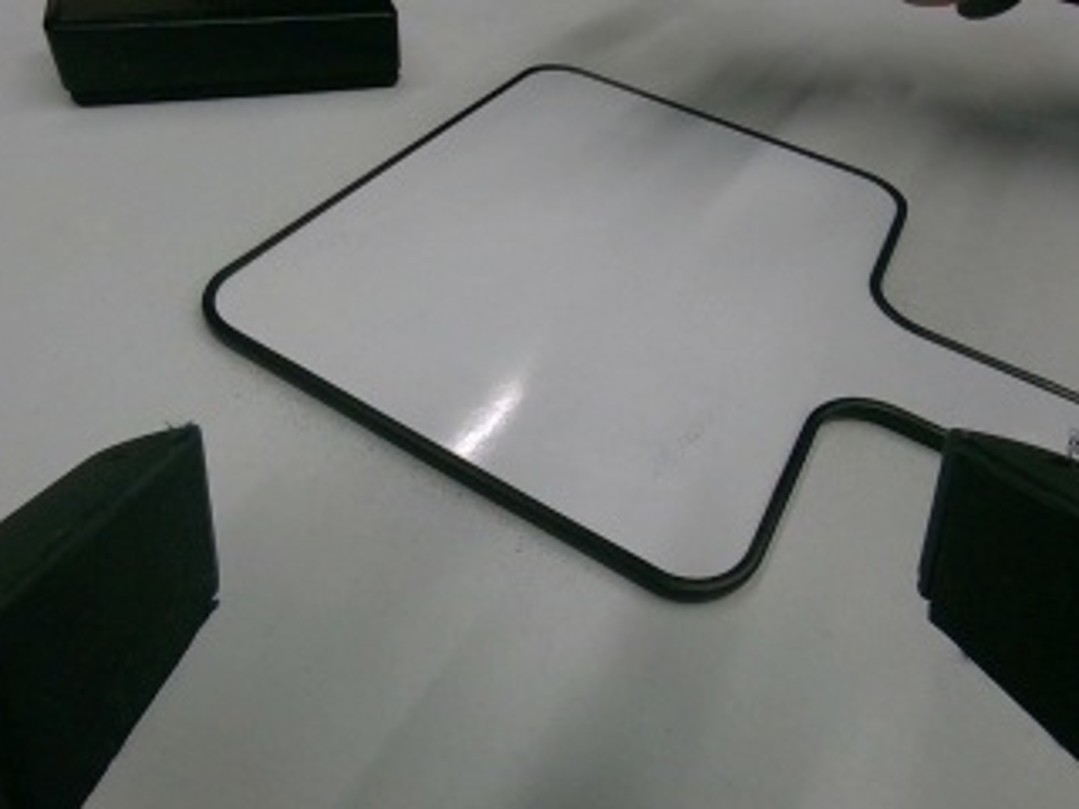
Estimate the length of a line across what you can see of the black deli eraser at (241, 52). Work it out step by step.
Actual span: about 12.3 cm
Opposite edges: (52, 52), (396, 52)
Span in pixels = 396 - 52 = 344 px
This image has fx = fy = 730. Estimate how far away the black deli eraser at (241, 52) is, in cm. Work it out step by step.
Depth = focal length * actual span / span in pixels = 730 * 12.3 / 344 = 26.1 cm
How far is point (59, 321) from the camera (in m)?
0.200
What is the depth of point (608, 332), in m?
0.210
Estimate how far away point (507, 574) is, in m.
0.161
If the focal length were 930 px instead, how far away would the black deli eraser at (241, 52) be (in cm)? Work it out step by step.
Depth = focal length * actual span / span in pixels = 930 * 12.3 / 344 = 33.3 cm
